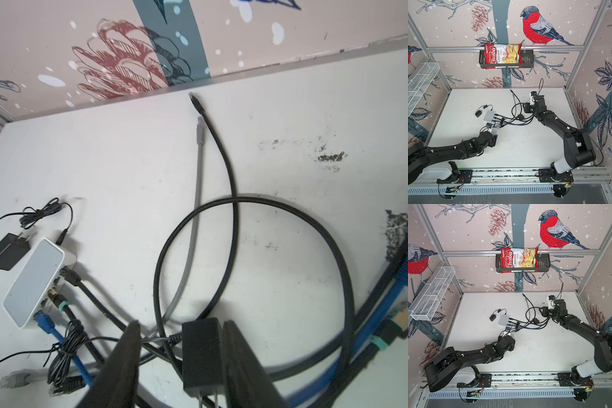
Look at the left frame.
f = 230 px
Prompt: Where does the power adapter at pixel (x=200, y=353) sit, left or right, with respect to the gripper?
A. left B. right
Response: B

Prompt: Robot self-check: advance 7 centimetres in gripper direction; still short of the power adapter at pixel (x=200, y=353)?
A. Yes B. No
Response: B

